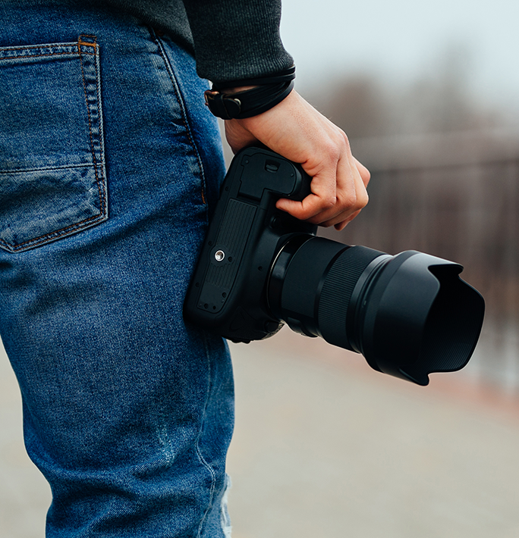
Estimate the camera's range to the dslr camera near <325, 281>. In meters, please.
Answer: 0.696 meters
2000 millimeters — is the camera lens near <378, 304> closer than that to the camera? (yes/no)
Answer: yes
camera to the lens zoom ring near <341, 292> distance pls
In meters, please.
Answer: 0.688 meters
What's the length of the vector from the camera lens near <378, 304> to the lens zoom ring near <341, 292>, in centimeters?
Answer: 4.3 centimeters
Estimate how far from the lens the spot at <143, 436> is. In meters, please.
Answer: 0.644 meters
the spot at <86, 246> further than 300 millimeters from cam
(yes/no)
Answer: yes
